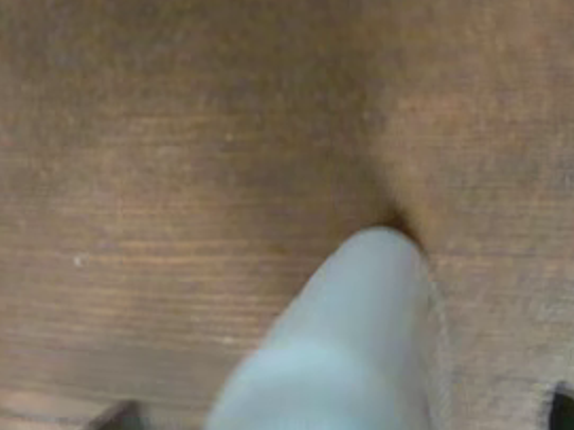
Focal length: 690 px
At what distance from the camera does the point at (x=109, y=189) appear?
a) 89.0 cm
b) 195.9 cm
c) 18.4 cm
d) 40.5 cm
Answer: c
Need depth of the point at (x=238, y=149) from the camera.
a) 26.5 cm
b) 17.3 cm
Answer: b
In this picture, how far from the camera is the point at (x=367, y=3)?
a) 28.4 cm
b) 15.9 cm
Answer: b
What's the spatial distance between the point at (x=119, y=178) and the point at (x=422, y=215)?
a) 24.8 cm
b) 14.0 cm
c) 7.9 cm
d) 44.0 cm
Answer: c
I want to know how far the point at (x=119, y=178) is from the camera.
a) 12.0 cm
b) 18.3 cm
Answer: b
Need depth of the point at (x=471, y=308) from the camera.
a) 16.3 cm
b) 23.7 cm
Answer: a
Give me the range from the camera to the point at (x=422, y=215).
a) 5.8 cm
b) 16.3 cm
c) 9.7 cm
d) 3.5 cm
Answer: b
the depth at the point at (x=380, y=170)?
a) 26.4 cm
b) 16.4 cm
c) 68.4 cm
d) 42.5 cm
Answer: b
